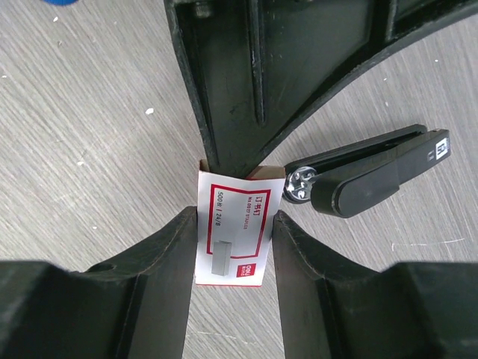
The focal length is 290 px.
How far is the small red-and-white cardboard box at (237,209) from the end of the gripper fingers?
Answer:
1.8 cm
